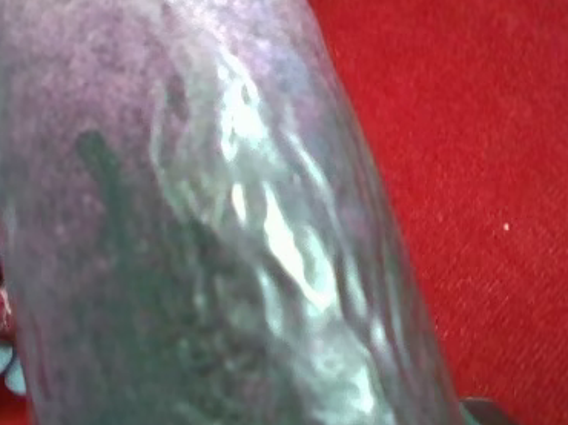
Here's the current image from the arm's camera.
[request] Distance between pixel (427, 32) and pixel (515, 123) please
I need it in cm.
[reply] roughly 5.8 cm
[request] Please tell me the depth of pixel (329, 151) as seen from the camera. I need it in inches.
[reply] roughly 3.4 in
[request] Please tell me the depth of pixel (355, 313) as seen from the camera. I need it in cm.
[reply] roughly 8.0 cm
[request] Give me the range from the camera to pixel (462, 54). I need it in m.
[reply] roughly 0.432 m
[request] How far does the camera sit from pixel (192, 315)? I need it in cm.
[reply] roughly 7.8 cm
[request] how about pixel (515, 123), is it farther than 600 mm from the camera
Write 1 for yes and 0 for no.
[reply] 0
